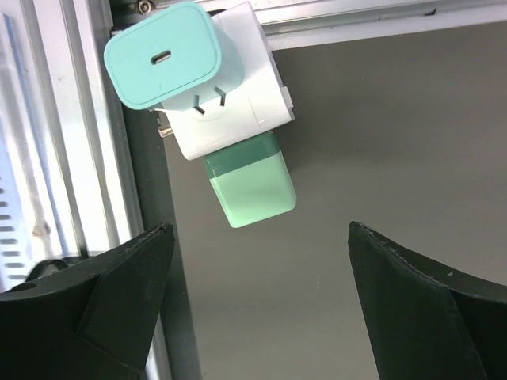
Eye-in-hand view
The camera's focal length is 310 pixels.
To line the gripper up with the white socket block seen at x=256, y=107, it needs to move 0.2 centimetres to the left.
Along the gripper's pointing direction, the white socket block seen at x=256, y=107 lies ahead of the fingertips by 4.4 centimetres.
The along-axis distance from the fingertips to the green block seen at x=249, y=177 works out to 3.1 centimetres.
I need to move sideways to line up with the green block seen at x=249, y=177, and the move is 0.6 centimetres to the left.
